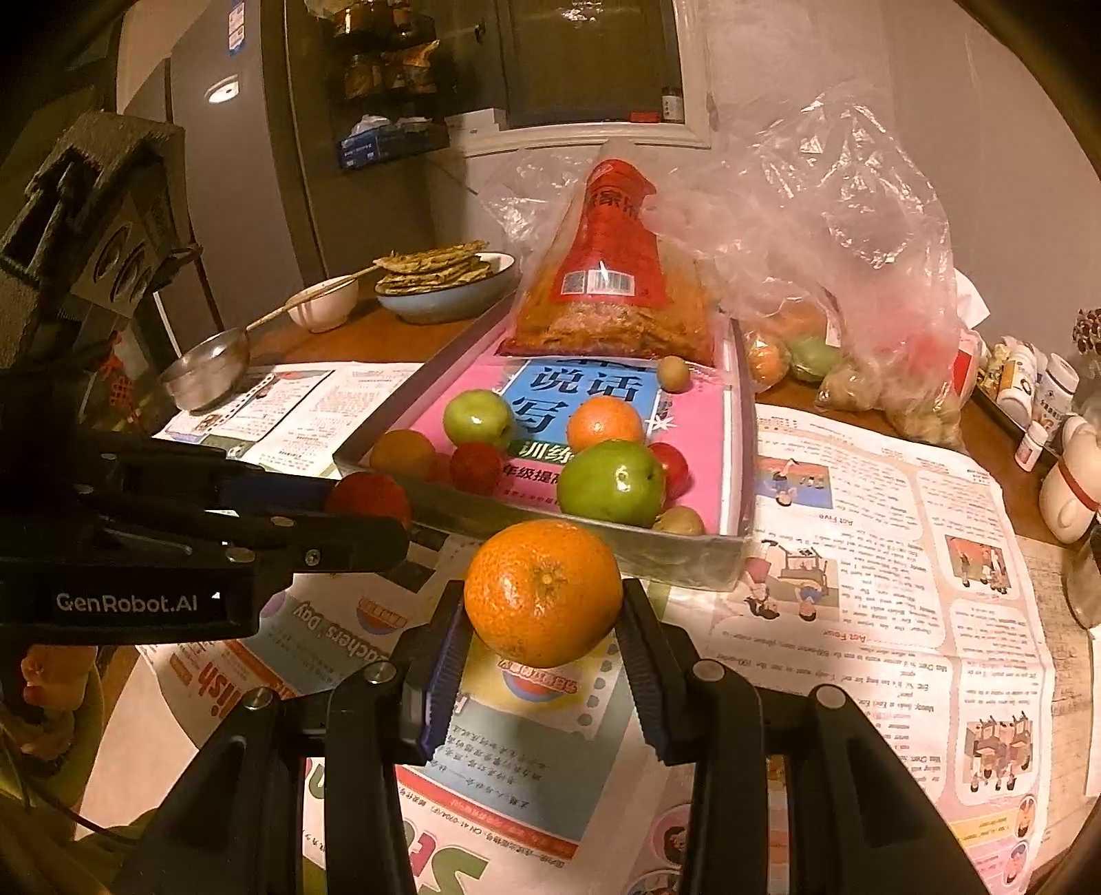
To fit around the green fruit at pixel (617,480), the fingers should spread 0.045 m.
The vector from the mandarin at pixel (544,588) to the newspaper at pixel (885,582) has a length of 0.200 m.
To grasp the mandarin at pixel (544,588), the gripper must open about 0.039 m.
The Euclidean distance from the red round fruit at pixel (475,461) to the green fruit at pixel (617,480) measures 0.081 m.
